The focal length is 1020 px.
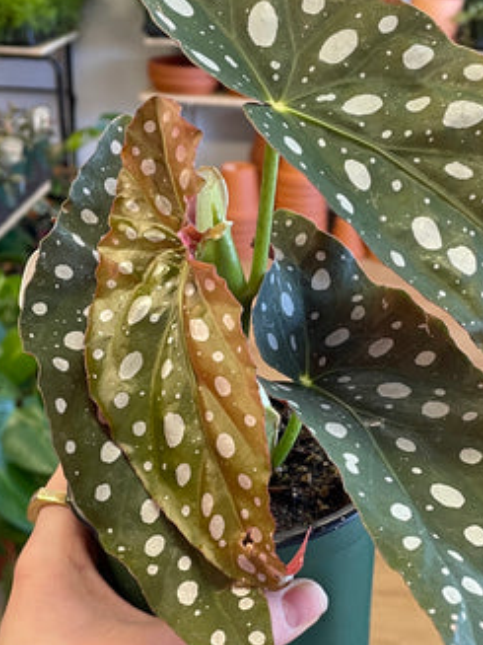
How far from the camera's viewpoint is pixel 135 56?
4693 millimetres

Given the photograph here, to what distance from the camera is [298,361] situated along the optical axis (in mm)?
715

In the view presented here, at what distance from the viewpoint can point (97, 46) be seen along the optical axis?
4.70m

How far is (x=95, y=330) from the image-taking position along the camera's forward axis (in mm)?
579

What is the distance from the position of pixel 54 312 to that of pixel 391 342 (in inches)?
8.9

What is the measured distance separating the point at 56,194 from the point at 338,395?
303 centimetres

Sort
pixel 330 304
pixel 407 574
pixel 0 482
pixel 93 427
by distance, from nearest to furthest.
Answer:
pixel 407 574, pixel 93 427, pixel 330 304, pixel 0 482

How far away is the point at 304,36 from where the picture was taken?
0.61 m

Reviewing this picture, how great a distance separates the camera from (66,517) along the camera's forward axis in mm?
730

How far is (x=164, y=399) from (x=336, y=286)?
220mm

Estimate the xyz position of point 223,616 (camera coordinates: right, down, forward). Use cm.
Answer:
(-1, 16, 54)

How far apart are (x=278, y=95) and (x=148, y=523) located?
26 cm

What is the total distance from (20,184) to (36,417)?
3.65 feet

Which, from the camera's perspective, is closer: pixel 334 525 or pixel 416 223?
pixel 416 223

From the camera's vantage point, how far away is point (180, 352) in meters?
0.56

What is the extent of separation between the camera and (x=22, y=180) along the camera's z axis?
9.21ft

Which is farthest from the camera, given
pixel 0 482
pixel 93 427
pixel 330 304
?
pixel 0 482

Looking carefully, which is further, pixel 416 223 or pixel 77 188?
pixel 77 188

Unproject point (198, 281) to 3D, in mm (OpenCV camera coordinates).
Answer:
(-23, -22, 554)

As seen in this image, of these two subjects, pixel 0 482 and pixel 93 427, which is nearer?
pixel 93 427

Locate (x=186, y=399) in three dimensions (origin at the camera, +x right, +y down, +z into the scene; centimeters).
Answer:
(-3, 4, 56)

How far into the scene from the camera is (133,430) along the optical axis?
571 mm

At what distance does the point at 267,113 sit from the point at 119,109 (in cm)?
429
